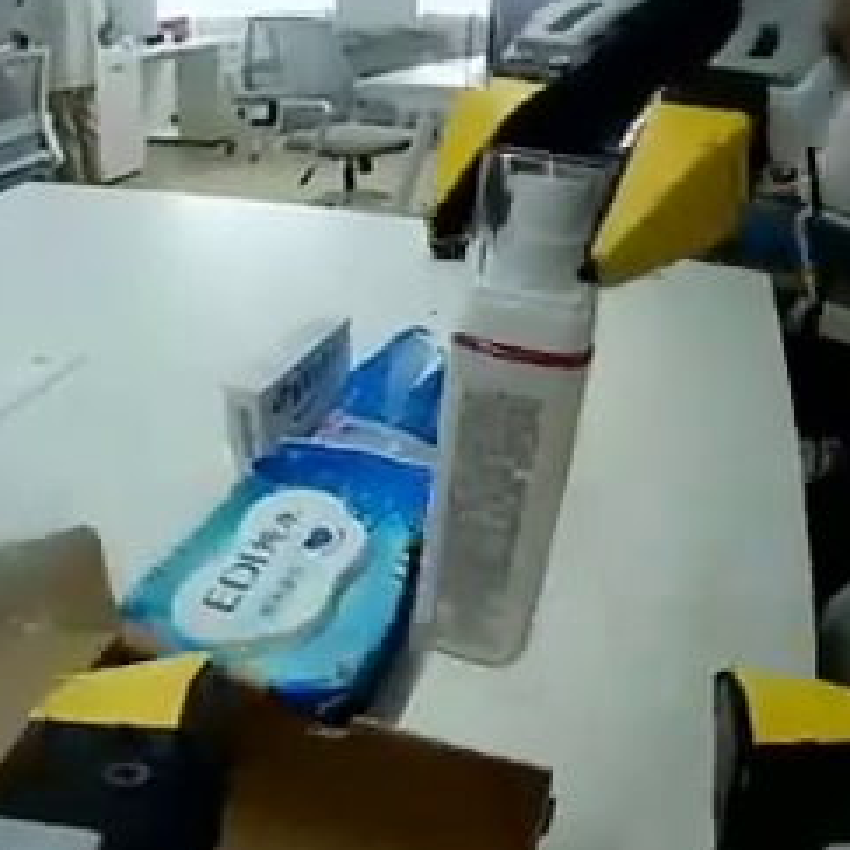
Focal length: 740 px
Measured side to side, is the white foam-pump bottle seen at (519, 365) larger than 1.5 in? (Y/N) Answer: N
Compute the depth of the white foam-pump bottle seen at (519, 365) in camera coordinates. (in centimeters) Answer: 14.7 cm
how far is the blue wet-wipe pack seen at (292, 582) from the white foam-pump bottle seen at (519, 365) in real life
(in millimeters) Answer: 216 mm
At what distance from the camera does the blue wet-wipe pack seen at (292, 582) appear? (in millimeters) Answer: 312 mm
